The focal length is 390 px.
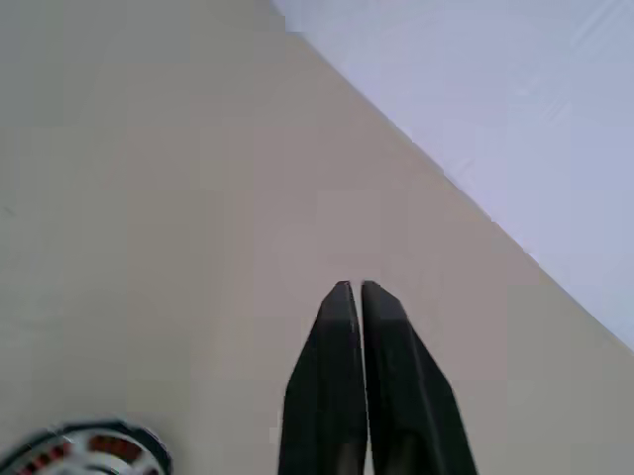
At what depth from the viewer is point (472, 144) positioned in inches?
21.45

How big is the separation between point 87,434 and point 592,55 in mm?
582

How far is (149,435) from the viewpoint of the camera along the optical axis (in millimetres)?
223

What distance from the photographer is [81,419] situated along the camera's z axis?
8.46 inches

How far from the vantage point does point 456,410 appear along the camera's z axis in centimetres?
6.5

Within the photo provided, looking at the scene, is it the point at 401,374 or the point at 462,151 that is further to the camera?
the point at 462,151

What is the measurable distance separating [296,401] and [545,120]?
0.550 m

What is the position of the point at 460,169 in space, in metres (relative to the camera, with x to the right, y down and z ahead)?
(0.214, -0.095, 0.568)

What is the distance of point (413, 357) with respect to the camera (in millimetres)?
72

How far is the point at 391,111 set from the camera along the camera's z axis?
559 mm

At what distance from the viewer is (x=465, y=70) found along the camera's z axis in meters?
0.498

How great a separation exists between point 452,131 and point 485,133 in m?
0.044

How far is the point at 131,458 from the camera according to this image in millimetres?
207

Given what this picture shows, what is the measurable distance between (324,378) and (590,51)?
1.748 ft

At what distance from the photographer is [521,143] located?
1.709 ft

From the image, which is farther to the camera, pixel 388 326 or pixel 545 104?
pixel 545 104

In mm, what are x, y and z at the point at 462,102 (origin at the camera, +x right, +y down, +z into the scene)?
(199, -177, 520)

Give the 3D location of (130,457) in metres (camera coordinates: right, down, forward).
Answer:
(-0.099, 0.120, 0.206)

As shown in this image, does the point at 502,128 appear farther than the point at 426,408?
Yes

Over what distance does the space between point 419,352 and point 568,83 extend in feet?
1.710
